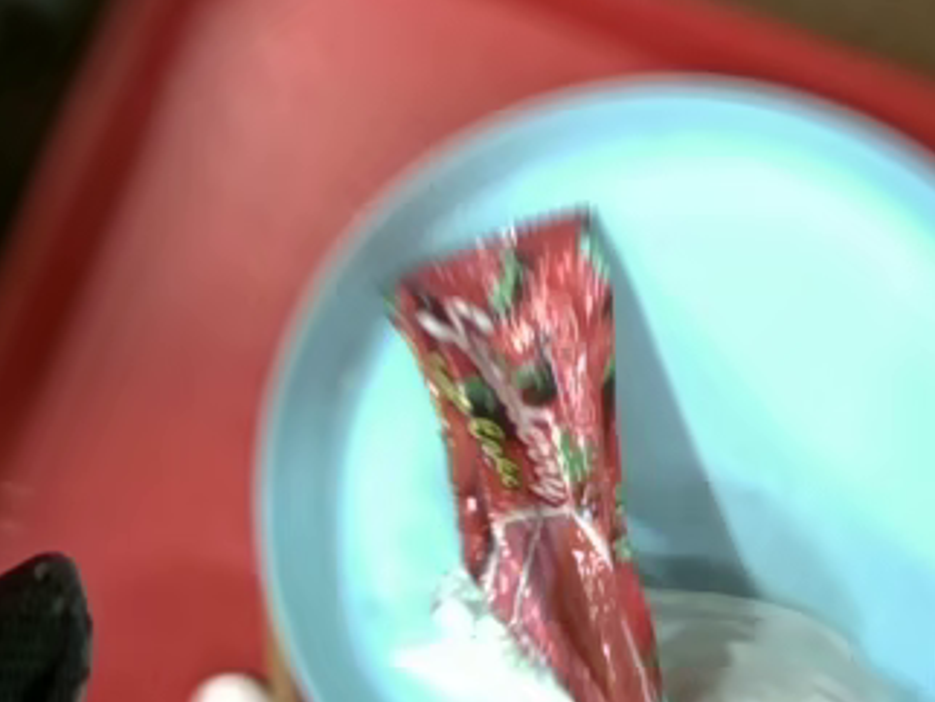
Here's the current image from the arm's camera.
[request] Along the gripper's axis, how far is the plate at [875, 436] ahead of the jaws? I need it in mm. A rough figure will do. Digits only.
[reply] 104
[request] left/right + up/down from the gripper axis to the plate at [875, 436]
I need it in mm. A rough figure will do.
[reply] 80 to the right, 52 down
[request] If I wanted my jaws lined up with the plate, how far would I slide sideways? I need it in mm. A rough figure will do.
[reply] 80 to the right
